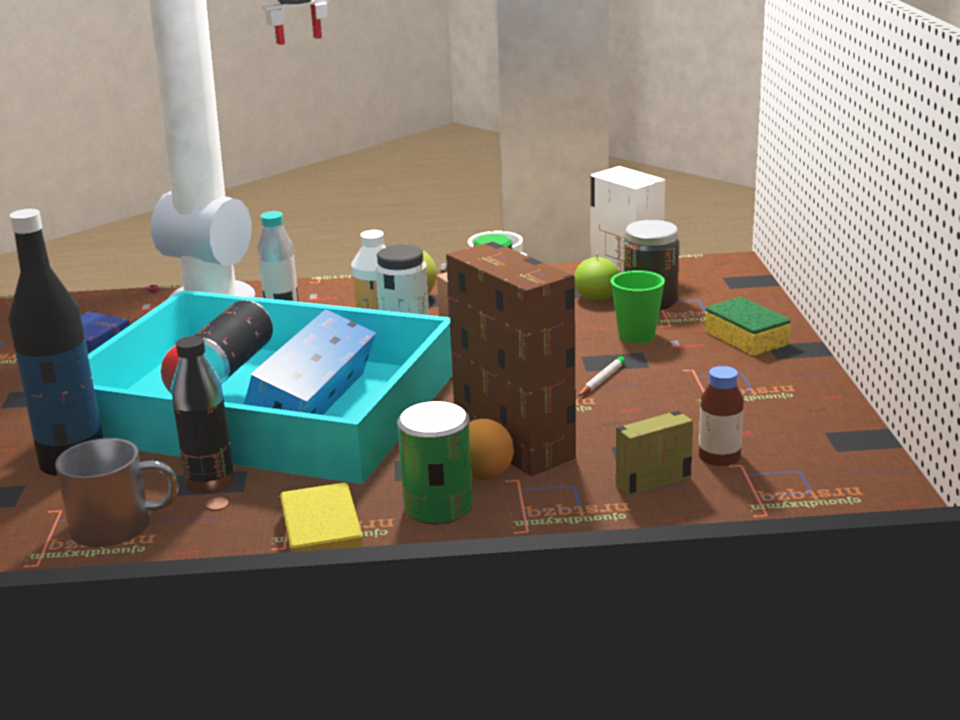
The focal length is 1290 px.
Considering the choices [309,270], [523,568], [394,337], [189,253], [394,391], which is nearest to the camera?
[523,568]

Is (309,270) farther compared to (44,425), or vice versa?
(309,270)

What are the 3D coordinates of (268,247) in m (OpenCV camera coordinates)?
(-0.298, -0.158, 1.813)

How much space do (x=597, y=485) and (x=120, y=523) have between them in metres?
0.51

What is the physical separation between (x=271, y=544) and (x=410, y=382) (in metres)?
0.29

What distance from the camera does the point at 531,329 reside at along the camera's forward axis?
1.35m

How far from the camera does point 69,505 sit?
131.9 centimetres

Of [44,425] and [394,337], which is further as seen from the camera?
[394,337]

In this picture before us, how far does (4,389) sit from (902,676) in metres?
1.18

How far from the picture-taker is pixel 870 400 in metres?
1.55

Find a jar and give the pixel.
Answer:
[654,254]

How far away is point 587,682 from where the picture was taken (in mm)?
1010

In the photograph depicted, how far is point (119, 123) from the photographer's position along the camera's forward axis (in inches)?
180.62

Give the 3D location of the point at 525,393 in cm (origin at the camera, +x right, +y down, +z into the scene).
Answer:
(4.9, 3.6, 138.7)

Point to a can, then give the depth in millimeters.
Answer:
(236, 337), 1549 millimeters

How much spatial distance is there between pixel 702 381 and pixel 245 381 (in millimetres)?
587

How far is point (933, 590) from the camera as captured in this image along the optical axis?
0.99 metres

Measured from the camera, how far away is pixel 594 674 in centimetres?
100.8

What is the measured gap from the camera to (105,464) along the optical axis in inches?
54.28
